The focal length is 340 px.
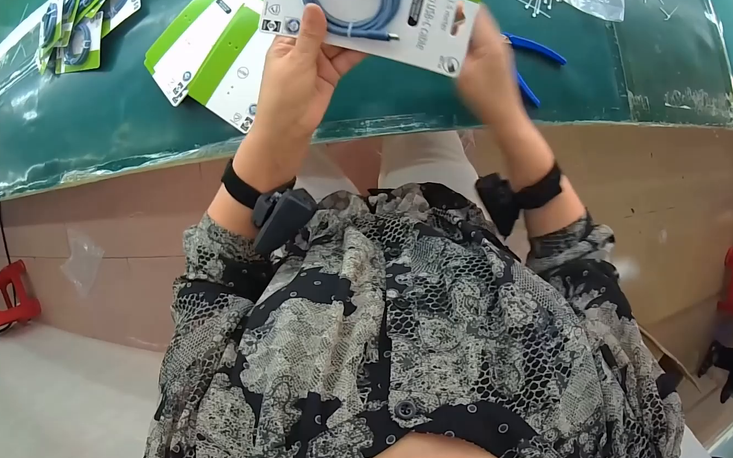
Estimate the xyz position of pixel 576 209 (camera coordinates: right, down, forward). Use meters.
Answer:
(0.232, -0.016, 0.317)

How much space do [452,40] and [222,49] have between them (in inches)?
11.18

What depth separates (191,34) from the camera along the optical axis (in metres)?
0.347

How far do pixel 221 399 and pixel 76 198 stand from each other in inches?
62.22

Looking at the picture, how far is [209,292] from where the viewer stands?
0.989 feet

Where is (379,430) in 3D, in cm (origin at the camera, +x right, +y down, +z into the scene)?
(0.9, 11.5, 16.6)

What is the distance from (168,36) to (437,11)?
1.197 feet

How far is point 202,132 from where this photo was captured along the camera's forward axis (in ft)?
1.319

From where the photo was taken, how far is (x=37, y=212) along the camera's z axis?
3.673ft

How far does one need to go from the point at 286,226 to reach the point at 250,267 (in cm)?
7.6

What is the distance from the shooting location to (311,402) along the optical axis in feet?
0.588

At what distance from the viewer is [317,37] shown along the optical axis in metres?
0.239

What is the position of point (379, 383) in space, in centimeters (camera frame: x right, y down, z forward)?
(1.0, 9.8, 19.7)

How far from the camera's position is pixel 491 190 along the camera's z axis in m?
0.354

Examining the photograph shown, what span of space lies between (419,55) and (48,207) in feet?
6.084

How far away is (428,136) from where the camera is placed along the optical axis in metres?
0.550

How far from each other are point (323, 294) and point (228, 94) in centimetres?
28.3

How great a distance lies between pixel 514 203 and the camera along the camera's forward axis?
34.3 centimetres
